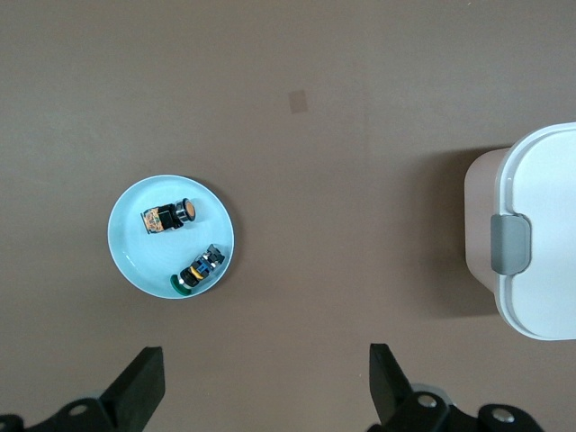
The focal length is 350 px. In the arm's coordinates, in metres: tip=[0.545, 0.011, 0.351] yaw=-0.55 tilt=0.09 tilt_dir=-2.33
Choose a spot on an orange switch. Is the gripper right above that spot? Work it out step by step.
Orange switch: pixel (172, 216)
Going straight down, the gripper lands at: (288, 219)
Offset right in the image ≈ -0.163 m
Offset up in the image ≈ 0.011 m
Image right, in the arm's axes = (cos(yaw), sin(yaw)) = (cos(-0.55), sin(-0.55)) = (0.853, -0.523)
Image up, in the arm's axes = (-sin(yaw), cos(yaw)) = (0.523, 0.853)
Move = offset right × image right + offset up × image up = -0.163 × (0.853, -0.523) + 0.011 × (0.523, 0.853) = (-0.133, 0.095) m
Target = tip + move = (0.545, 0.011) + (-0.133, 0.095) = (0.412, 0.106) m
Distance to move = √((-0.133)² + 0.095²) = 0.163 m
Lined up (within 0.02 m)? 0.163 ≥ 0.02, so no
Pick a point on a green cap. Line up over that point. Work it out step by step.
Green cap: pixel (199, 269)
Going straight down, the gripper lands at: (288, 219)
Offset right in the image ≈ -0.127 m
Offset up in the image ≈ -0.064 m
Image right, in the arm's axes = (cos(yaw), sin(yaw)) = (cos(-0.55), sin(-0.55)) = (0.853, -0.523)
Image up, in the arm's axes = (-sin(yaw), cos(yaw)) = (0.523, 0.853)
Move = offset right × image right + offset up × image up = -0.127 × (0.853, -0.523) + (-0.064) × (0.523, 0.853) = (-0.142, 0.012) m
Target = tip + move = (0.545, 0.011) + (-0.142, 0.012) = (0.403, 0.023) m
Distance to move = √((-0.142)² + 0.012²) = 0.143 m
Lined up to begin with (within 0.02 m)? 0.143 ≥ 0.02, so no
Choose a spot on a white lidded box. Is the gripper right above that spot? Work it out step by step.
White lidded box: pixel (540, 244)
Going straight down, the gripper lands at: (288, 219)
Offset right in the image ≈ 0.269 m
Offset up in the image ≈ -0.003 m
Image right, in the arm's axes = (cos(yaw), sin(yaw)) = (cos(-0.55), sin(-0.55)) = (0.853, -0.523)
Image up, in the arm's axes = (-sin(yaw), cos(yaw)) = (0.523, 0.853)
Move = offset right × image right + offset up × image up = 0.269 × (0.853, -0.523) + (-0.003) × (0.523, 0.853) = (0.228, -0.143) m
Target = tip + move = (0.545, 0.011) + (0.228, -0.143) = (0.773, -0.132) m
Distance to move = √(0.228² + (-0.143)²) = 0.269 m
Lined up (within 0.02 m)? 0.269 ≥ 0.02, so no
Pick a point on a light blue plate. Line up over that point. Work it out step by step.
Light blue plate: pixel (126, 256)
Going straight down, the gripper lands at: (288, 219)
Offset right in the image ≈ -0.248 m
Offset up in the image ≈ -0.052 m
Image right, in the arm's axes = (cos(yaw), sin(yaw)) = (cos(-0.55), sin(-0.55)) = (0.853, -0.523)
Image up, in the arm's axes = (-sin(yaw), cos(yaw)) = (0.523, 0.853)
Move = offset right × image right + offset up × image up = -0.248 × (0.853, -0.523) + (-0.052) × (0.523, 0.853) = (-0.239, 0.085) m
Target = tip + move = (0.545, 0.011) + (-0.239, 0.085) = (0.306, 0.096) m
Distance to move = √((-0.239)² + 0.085²) = 0.254 m
Lined up to begin with (within 0.02 m)? 0.254 ≥ 0.02, so no
